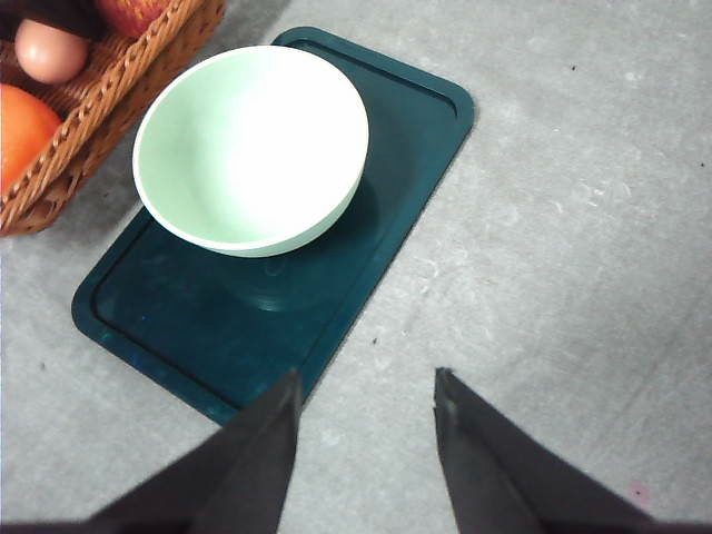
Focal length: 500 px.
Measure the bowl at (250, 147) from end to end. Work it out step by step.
True size ~ 13.1 cm
Edge pixels: (141, 123), (360, 175)
Size in pixels = sqrt((360 - 141)**2 + (175 - 123)**2) = 225 px
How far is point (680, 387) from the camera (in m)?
0.278
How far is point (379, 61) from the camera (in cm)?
36.6
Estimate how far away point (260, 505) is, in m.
0.090
